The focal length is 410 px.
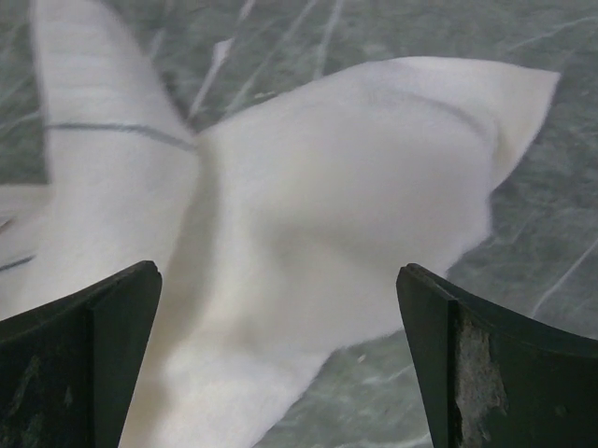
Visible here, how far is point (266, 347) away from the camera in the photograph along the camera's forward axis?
20.7 cm

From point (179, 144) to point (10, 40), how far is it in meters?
0.15

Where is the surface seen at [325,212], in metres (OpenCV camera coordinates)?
(0.013, -0.006, 0.199)

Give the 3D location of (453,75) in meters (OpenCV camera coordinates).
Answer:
(0.083, -0.080, 0.217)

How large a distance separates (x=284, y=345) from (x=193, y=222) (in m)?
0.08

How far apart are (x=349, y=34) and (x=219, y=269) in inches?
5.89

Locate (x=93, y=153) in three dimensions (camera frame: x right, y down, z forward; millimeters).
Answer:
(-94, -32, 183)

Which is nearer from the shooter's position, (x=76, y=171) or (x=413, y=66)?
(x=76, y=171)

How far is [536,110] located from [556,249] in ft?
0.24

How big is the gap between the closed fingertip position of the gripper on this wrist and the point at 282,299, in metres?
0.06

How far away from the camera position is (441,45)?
223 mm

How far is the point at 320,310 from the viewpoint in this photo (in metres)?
0.20

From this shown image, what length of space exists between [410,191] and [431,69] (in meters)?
0.07

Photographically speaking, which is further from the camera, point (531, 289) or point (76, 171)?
point (531, 289)

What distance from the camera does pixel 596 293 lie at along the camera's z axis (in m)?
0.21

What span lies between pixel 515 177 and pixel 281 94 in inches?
5.26

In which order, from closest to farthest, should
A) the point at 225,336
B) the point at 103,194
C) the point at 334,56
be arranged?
the point at 103,194, the point at 225,336, the point at 334,56

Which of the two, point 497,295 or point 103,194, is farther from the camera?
point 497,295

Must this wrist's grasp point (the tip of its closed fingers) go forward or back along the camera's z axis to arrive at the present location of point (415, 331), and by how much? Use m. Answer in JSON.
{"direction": "back", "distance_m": 0.023}

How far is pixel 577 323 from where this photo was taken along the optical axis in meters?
0.21

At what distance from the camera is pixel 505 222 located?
0.21 m

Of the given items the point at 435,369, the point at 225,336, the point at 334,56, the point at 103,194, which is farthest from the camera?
the point at 334,56

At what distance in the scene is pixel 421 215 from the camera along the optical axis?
7.83 inches

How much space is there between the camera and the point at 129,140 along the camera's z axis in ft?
0.60

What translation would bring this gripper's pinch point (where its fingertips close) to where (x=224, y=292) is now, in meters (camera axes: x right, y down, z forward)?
(-0.030, 0.017, 0.059)

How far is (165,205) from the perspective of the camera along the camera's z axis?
0.20 meters

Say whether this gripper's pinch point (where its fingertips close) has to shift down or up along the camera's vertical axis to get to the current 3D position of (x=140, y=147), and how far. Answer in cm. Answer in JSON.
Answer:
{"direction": "up", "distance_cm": 5.3}
